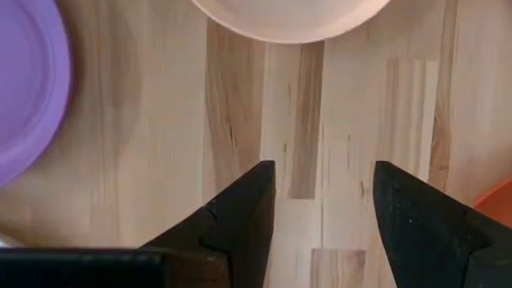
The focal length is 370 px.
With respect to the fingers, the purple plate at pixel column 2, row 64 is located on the left.
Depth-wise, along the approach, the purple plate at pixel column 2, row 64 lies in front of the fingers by 16.7 cm.
